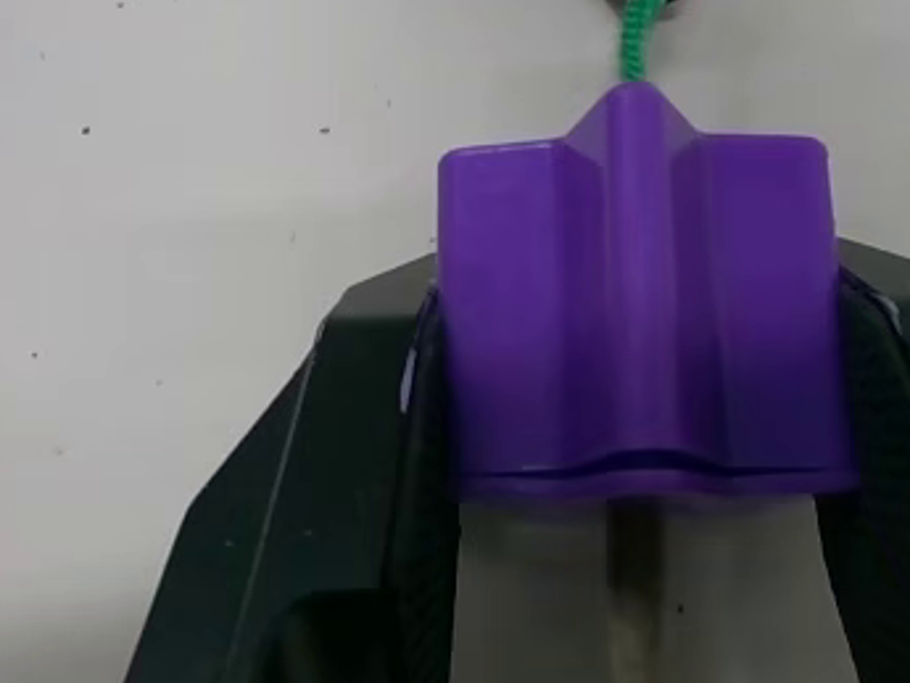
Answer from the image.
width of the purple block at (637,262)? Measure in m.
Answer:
About 0.031 meters, judging by the image.
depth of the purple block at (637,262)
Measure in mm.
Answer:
Looks like 75 millimeters.
